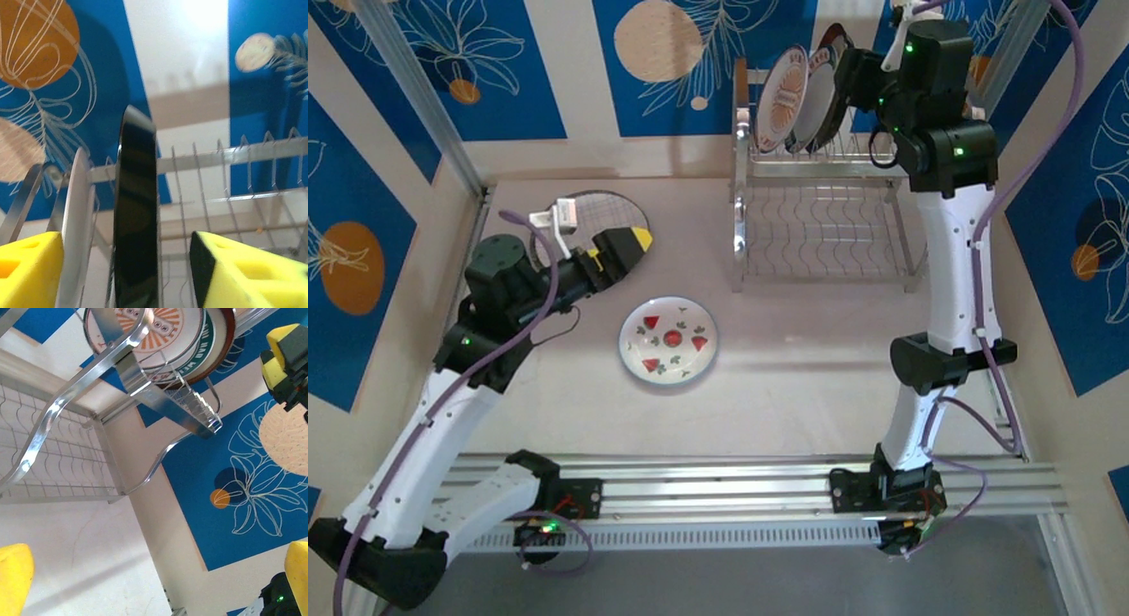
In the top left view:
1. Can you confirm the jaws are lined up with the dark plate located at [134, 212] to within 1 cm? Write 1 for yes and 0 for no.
0
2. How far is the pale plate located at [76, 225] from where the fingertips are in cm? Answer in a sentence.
The distance from the fingertips to the pale plate located at [76, 225] is 11.4 cm.
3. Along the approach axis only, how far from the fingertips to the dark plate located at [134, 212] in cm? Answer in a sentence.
Along the tool axis, the dark plate located at [134, 212] sits beyond the tool tip by 4.8 cm.
